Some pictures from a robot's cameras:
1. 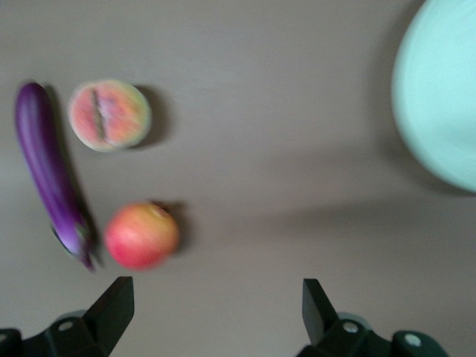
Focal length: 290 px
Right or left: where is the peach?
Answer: Left.
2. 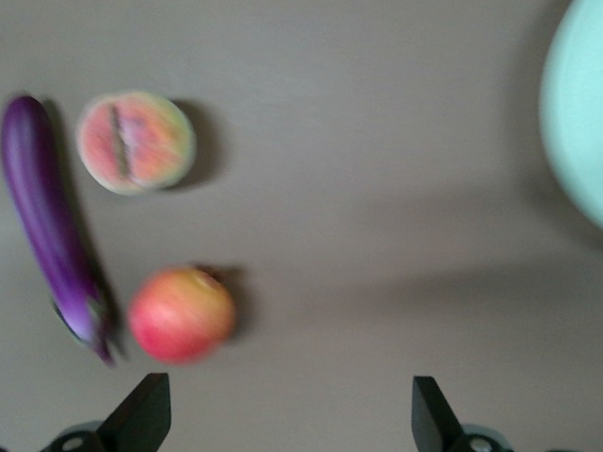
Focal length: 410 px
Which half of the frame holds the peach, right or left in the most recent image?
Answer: Left.
